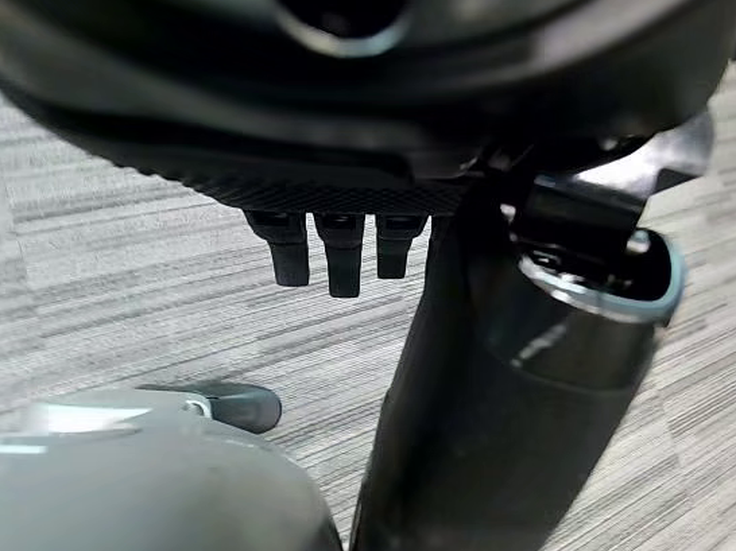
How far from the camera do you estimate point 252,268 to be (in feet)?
1.82

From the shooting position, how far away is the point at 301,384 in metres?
0.55

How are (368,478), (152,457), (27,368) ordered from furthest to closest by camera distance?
(27,368), (152,457), (368,478)

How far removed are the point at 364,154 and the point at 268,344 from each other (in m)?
0.52

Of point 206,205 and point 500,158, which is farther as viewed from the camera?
point 206,205

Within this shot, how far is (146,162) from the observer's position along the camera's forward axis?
6.8 centimetres

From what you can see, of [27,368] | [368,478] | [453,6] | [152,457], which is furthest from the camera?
[27,368]

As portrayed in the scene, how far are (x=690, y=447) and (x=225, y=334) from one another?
2.701 ft

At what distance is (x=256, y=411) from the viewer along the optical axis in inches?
20.17

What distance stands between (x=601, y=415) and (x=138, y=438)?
18.6 centimetres

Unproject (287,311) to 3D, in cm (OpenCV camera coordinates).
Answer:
(-10.8, 5.0, 55.8)

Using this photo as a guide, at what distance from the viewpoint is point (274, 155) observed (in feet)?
0.21

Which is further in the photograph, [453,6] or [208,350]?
[208,350]

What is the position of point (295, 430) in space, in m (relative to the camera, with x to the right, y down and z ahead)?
(-0.096, 0.207, 0.543)

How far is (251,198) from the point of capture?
0.09 metres

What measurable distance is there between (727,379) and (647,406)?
0.661ft

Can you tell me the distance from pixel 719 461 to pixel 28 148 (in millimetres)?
1188

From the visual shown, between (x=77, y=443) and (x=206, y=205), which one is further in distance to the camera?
(x=206, y=205)

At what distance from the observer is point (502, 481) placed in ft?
0.22

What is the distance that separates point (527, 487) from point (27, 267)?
0.61 metres

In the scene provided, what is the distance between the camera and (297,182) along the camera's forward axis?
77mm

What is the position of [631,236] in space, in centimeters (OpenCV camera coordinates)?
(4.2, -0.6, 6.3)

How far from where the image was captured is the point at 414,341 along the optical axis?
3.00 inches
